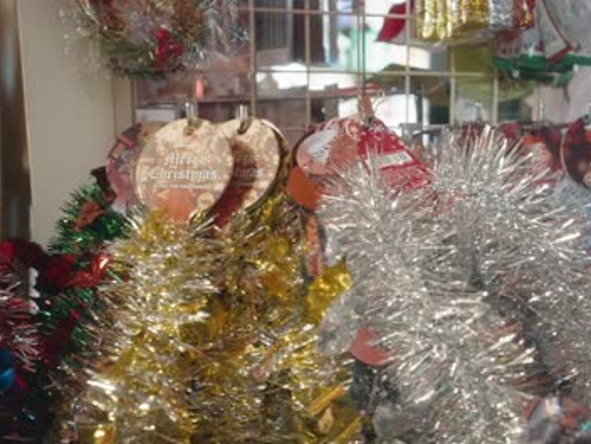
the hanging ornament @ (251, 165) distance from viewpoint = 84.0 centimetres.
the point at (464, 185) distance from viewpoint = 74.2 centimetres.
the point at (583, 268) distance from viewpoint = 73.5 centimetres.
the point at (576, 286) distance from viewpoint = 72.9 centimetres.
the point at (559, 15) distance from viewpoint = 104.5 centimetres.
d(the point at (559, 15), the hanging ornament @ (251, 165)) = 38.7 centimetres.
